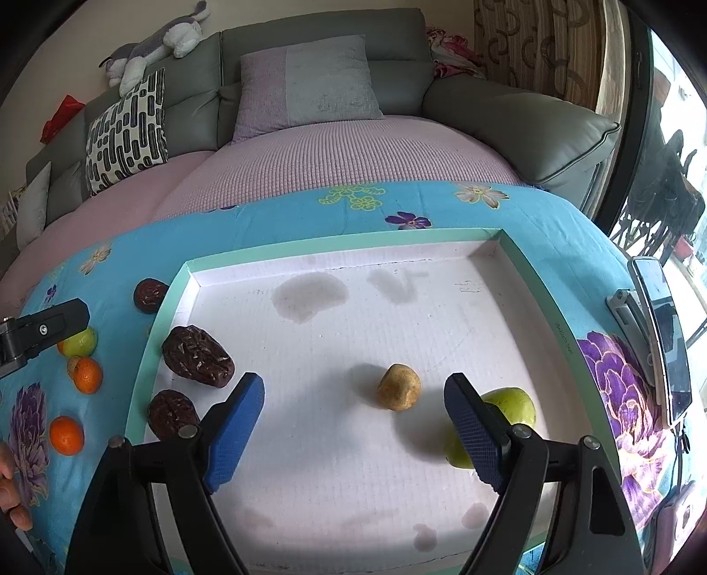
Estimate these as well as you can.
1. how far away is the spot at pixel (494, 309) from the camera in this shot
Report lengths in m.
0.192
2. how far away is the spot at pixel (201, 312) from the camera in this shot
Report lengths in m.
0.207
3. how far away is the spot at pixel (241, 90) from the camera in this shot
Report lengths in m.
0.639
4. how far away is the spot at pixel (338, 337) from the camera in this shot
Report lengths in m.
0.185
